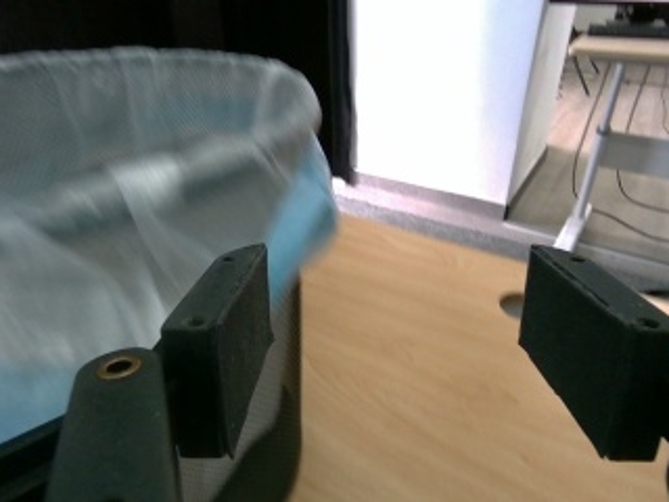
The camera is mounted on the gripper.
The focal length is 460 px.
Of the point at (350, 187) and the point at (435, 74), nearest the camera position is the point at (435, 74).
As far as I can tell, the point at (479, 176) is 1.83 m from the camera.
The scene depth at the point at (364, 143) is 1.98 m.
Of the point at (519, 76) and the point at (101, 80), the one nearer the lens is the point at (101, 80).
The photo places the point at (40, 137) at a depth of 0.30 m.
